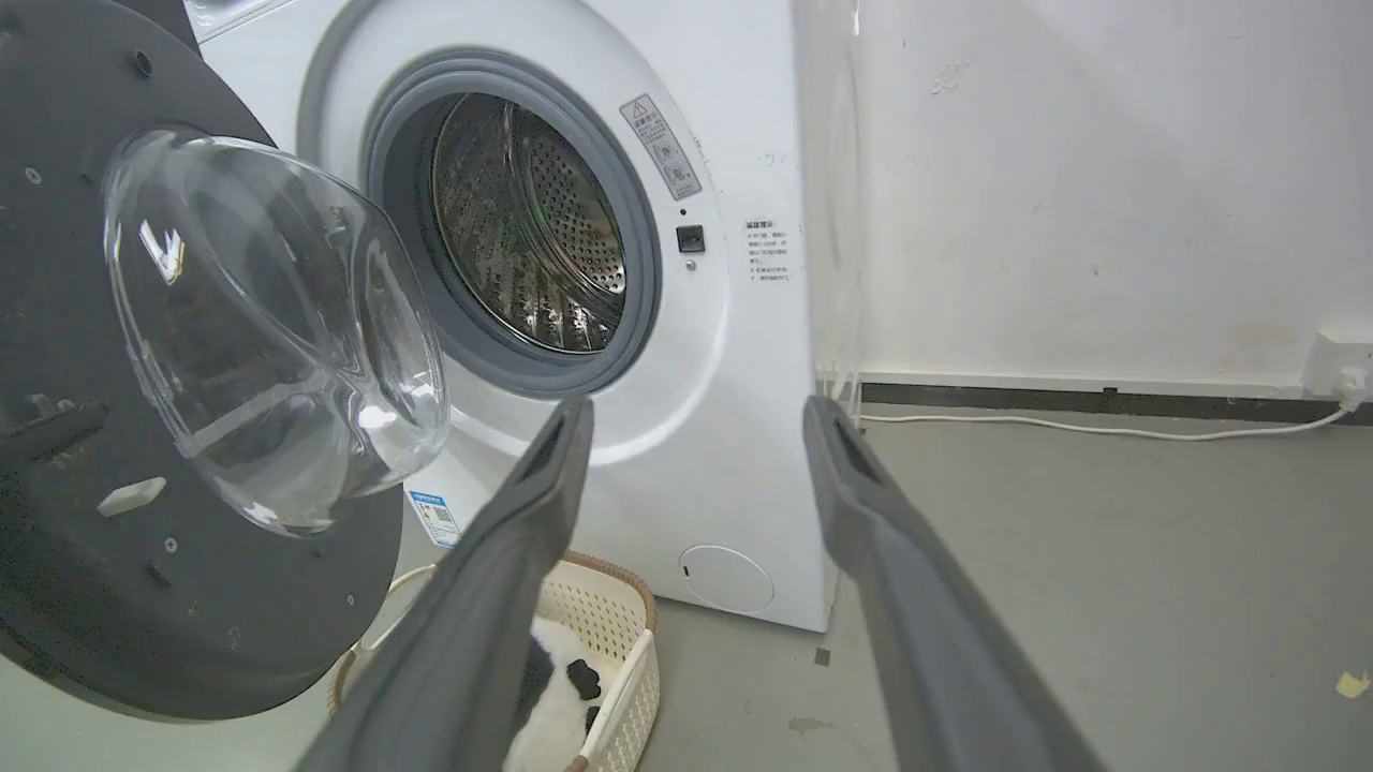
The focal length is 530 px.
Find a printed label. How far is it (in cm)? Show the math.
Position in the image: (640, 114)
Edge pixels: (633, 100), (691, 194)
Apparent span = sqrt((691 - 633)**2 + (194 - 100)**2) = 110 px
True span ~ 8.1 cm
Depth = focal length * true span / apparent span = 530 * 8.1 / 110 = 39.0 cm
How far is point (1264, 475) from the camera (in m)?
0.696
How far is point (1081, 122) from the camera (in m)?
0.694
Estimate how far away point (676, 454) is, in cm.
52.9
